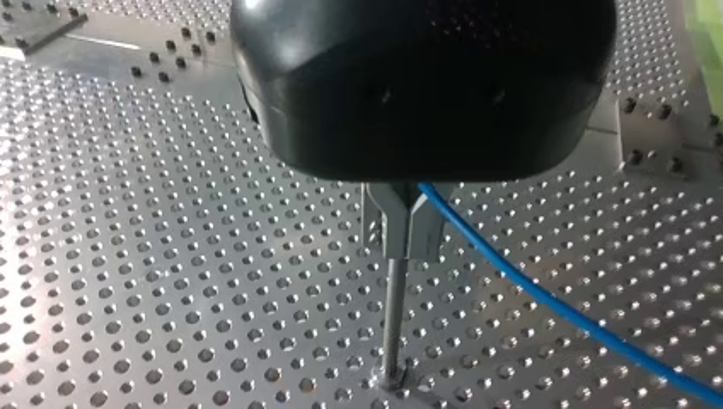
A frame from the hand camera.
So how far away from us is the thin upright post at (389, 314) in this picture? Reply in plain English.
About 24.0 cm from the camera.
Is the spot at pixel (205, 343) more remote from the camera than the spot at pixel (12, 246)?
no
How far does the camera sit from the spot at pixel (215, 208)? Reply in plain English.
Approximately 37.4 cm.
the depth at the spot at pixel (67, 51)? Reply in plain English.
Looks like 53.3 cm.
